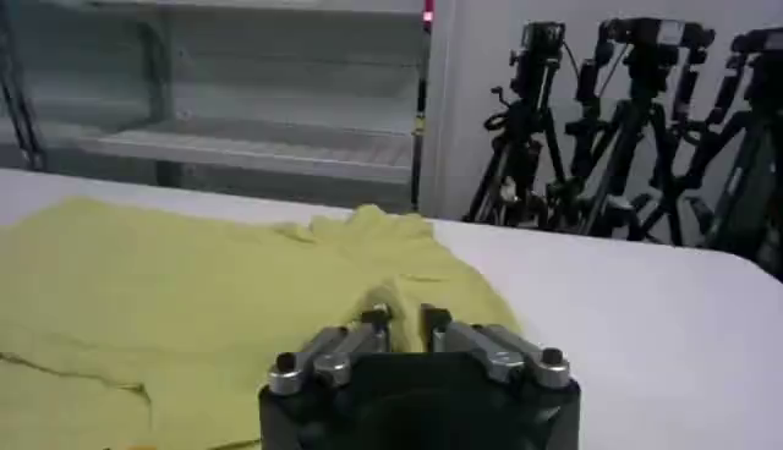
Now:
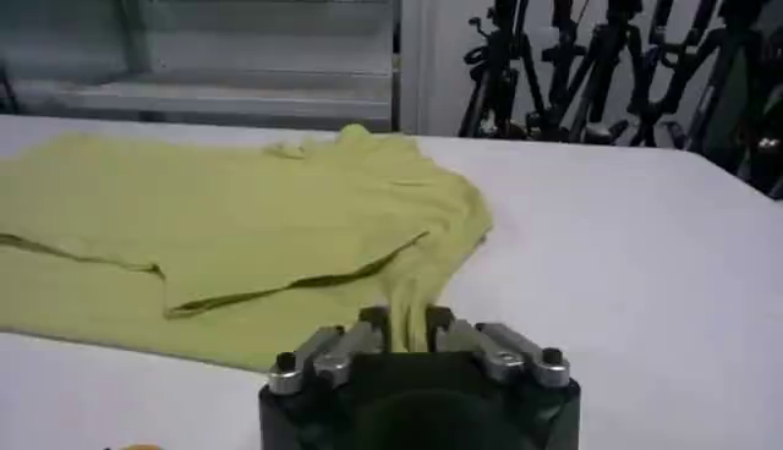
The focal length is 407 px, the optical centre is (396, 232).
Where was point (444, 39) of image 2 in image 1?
[465, 102]
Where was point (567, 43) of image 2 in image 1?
[590, 118]
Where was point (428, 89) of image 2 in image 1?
[447, 149]
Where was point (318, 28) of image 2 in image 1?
[341, 86]
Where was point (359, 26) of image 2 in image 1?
[381, 86]
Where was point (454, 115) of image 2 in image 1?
[472, 175]
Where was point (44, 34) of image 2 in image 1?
[75, 81]
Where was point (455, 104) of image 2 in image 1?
[473, 165]
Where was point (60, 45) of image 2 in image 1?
[89, 91]
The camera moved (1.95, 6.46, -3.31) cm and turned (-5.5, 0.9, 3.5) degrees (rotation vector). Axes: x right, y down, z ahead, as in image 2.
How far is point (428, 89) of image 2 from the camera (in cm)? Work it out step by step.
Same point in image 1: (447, 149)
Lens distortion: small
With the camera's turn undone = (447, 149) rotated by (5.5, -0.9, -3.5) degrees = (435, 105)
Disparity in y = 105 - 89 = 16 px
Pixels from centre = 105 - 232 = -127 px
Depth = (focal length * move down - pixels from centre * move ahead) / disparity = (407 * 6.46 - (-127) * (-3.31)) / 16 = (2629.22 - 420.37) / 16 = 2208.85 / 16 = 138.1 cm
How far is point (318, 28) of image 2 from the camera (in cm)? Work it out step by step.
Same point in image 1: (341, 86)
Lens distortion: small
With the camera's turn undone = (341, 86) rotated by (5.5, -0.9, -3.5) degrees = (322, 44)
Disparity in y = 44 - 28 = 16 px
Pixels from centre = 44 - 232 = -188 px
Depth = (focal length * move down - pixels from centre * move ahead) / disparity = (407 * 6.46 - (-188) * (-3.31)) / 16 = (2629.22 - 622.28) / 16 = 2006.94 / 16 = 125.4 cm
